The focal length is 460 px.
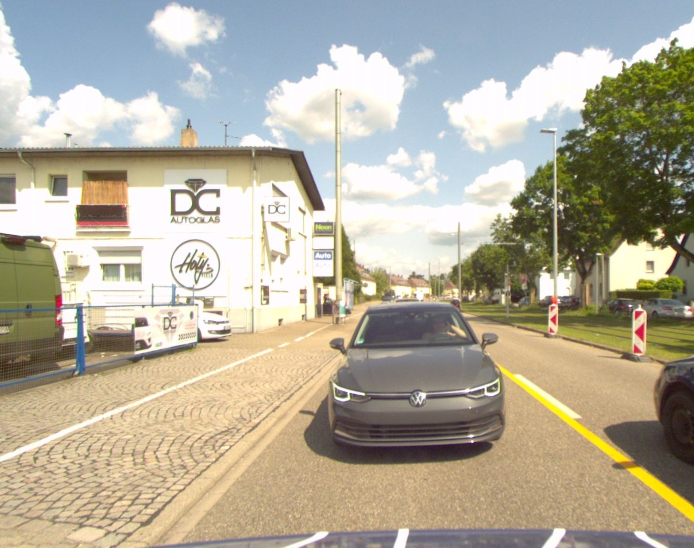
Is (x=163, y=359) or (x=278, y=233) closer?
(x=163, y=359)

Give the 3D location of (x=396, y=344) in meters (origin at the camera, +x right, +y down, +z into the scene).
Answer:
(0.83, 1.14, 7.25)

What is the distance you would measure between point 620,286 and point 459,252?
23.2 m

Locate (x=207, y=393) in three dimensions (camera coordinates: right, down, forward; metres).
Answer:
(-2.27, 2.03, 7.99)

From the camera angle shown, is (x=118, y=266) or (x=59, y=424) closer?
(x=59, y=424)

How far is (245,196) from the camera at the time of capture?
1911cm

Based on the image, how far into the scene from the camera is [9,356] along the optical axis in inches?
295

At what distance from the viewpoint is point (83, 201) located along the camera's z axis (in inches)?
777

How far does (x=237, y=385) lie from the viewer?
28.5 feet

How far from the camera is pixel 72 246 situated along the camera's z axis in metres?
19.9

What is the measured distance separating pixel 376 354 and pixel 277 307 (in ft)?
49.8

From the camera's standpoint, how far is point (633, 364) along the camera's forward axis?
9.80 meters

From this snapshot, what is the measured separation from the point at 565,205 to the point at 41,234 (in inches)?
1449

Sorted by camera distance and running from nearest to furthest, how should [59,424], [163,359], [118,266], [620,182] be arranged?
[59,424] < [163,359] < [118,266] < [620,182]

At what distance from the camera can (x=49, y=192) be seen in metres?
20.3

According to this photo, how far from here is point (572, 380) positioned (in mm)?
8120

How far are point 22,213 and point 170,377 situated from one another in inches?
581

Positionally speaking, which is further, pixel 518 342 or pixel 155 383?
pixel 518 342

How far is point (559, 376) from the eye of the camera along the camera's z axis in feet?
28.0

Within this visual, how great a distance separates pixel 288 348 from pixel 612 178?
18.7 meters

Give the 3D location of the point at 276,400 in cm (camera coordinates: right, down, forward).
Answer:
(-107, 202, 741)

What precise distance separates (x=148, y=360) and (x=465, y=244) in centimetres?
4447

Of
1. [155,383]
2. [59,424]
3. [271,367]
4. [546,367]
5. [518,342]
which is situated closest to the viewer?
[59,424]
